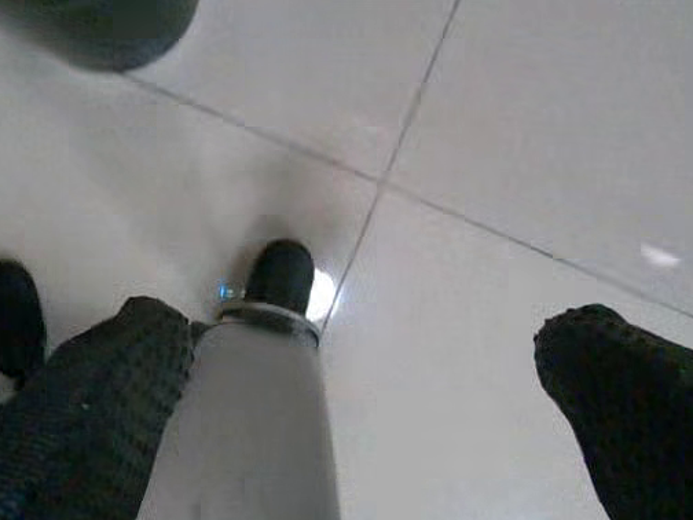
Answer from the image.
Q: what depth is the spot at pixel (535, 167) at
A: roughly 61.4 centimetres
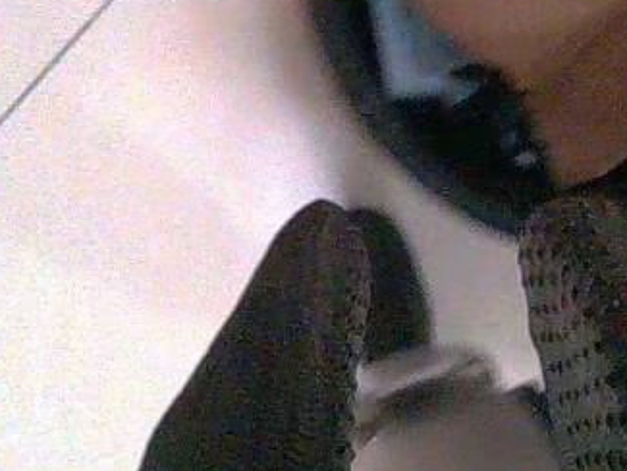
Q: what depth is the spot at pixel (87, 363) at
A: roughly 60.9 centimetres
